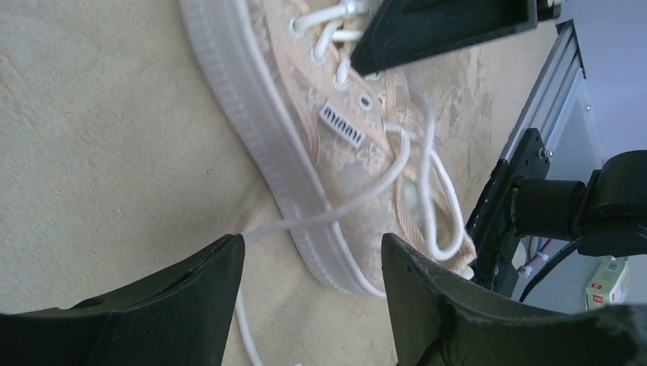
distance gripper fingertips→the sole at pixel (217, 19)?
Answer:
About 10.5 centimeters from the sole at pixel (217, 19).
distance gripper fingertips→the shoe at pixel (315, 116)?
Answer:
About 5.7 centimeters from the shoe at pixel (315, 116).
